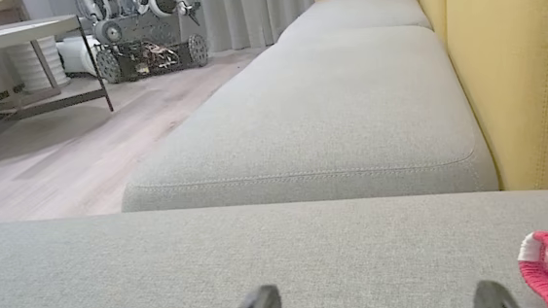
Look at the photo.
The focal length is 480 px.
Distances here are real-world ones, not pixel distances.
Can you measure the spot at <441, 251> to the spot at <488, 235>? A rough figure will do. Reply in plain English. Somewhere around 4 centimeters.
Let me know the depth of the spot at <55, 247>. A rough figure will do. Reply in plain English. Depth: 51 centimeters.
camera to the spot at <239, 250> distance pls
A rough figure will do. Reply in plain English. About 42 centimeters.
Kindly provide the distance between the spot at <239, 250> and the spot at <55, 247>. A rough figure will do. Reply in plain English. Estimated: 20 centimeters.
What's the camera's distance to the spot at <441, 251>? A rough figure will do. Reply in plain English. 35 centimeters or so.
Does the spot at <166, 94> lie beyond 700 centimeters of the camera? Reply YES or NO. NO
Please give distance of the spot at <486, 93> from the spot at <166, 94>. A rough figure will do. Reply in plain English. About 234 centimeters apart.
